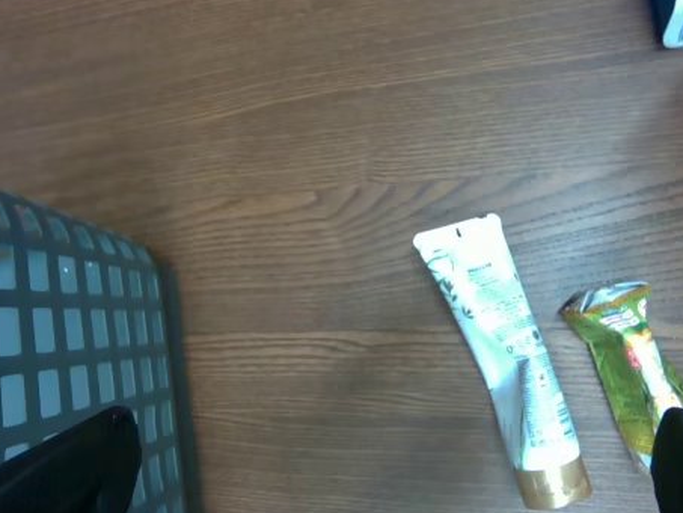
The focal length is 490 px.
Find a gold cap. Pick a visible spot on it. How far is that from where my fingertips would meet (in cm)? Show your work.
Where the fingertips would meet: at (383, 435), depth ~ 9.5 cm
Gold cap: at (555, 488), depth ~ 32.5 cm
Forward = object depth - fingertip depth = 32.5 - 9.5 = 23.0 cm
Right of the fingertips ~ 11.3 cm
Down from the fingertips ~ 11.7 cm
Distance = sqrt(forward**2 + right**2 + down**2) = sqrt(23.0**2 + 11.3**2 + 11.7**2) = 28.2 cm
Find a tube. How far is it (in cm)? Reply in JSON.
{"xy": [465, 251], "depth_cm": 37.4}
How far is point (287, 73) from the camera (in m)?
0.45
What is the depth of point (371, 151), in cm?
42.9
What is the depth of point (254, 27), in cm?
46.7
